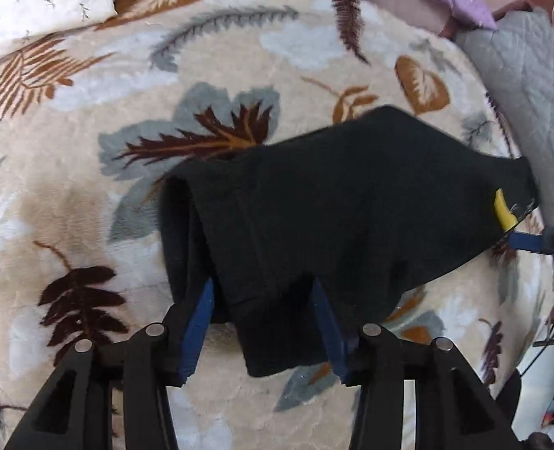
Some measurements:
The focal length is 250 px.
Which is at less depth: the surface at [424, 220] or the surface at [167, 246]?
Between the surface at [167, 246] and the surface at [424, 220], the nearer to the camera turns out to be the surface at [167, 246].
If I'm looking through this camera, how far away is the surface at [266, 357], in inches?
From the look of it, the surface at [266, 357] is 4.5 inches from the camera.
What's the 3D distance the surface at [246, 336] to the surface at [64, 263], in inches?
The estimated distance from the surface at [64, 263] to the surface at [246, 336] is 4.7 inches.
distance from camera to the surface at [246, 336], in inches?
From where the picture was taken, the surface at [246, 336] is about 4.4 inches away.
